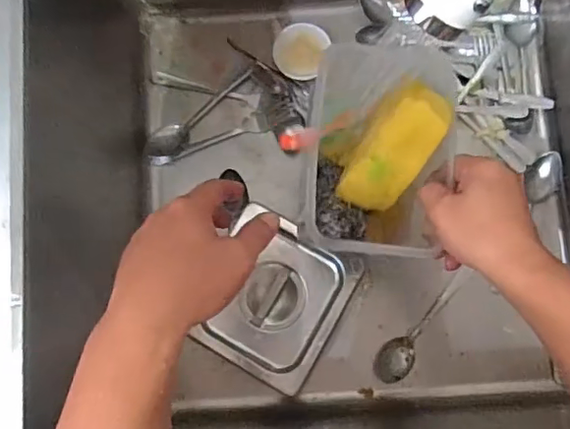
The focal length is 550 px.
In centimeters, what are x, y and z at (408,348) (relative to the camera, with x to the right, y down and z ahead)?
(14.1, 15.3, 62.6)

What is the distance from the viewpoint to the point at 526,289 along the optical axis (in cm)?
37.1

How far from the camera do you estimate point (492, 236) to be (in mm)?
397

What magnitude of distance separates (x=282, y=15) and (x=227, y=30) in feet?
0.245

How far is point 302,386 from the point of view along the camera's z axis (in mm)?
623

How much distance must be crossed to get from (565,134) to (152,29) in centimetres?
52.7

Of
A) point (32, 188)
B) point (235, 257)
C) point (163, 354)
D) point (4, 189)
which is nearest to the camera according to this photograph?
point (163, 354)

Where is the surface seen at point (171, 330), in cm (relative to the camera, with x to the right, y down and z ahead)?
(-6.5, 6.6, 31.6)

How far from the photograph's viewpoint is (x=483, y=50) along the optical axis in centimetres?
68.2

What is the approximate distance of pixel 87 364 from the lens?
31.3 cm

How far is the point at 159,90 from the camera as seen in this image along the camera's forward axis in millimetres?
694

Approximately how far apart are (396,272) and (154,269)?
39.9cm

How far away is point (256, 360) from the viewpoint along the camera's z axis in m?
0.625

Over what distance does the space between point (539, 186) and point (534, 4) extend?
0.738ft

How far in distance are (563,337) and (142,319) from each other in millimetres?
264

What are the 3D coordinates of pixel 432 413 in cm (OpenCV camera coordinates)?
(17.0, 22.9, 63.2)

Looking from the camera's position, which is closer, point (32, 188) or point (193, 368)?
point (32, 188)

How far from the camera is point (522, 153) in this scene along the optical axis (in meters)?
0.660

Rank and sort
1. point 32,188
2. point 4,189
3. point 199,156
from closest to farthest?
1. point 4,189
2. point 32,188
3. point 199,156

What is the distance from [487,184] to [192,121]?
1.300ft

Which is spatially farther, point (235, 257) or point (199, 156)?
point (199, 156)

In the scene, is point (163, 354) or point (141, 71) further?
point (141, 71)

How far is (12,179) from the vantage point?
1.260ft
